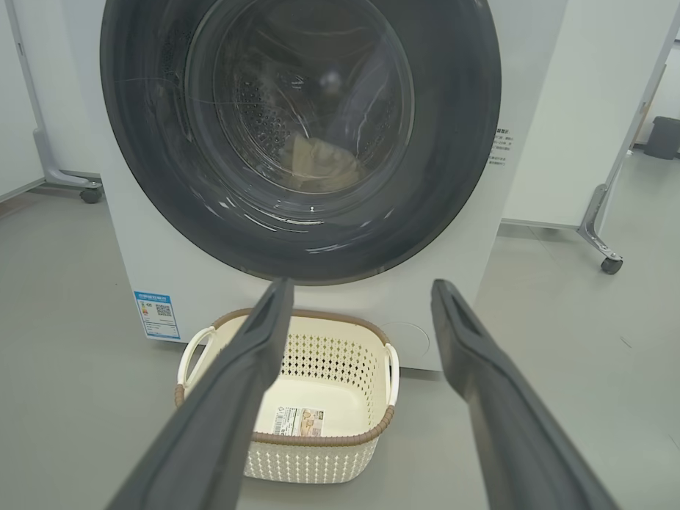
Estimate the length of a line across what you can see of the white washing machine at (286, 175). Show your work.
Actual size ≈ 56.2 cm
Edges: (102, 175), (512, 175)
Size in the image = 512 − 102 = 410 px
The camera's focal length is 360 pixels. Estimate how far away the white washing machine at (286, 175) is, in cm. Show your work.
Distance = focal length × actual size / size in the image = 360 × 56.2 / 410 = 49.3 cm
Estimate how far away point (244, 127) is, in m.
0.518
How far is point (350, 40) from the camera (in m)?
0.429
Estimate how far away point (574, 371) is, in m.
0.730
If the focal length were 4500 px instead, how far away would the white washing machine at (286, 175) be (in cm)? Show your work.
Distance = focal length × actual size / size in the image = 4500 × 56.2 / 410 = 616.8 cm
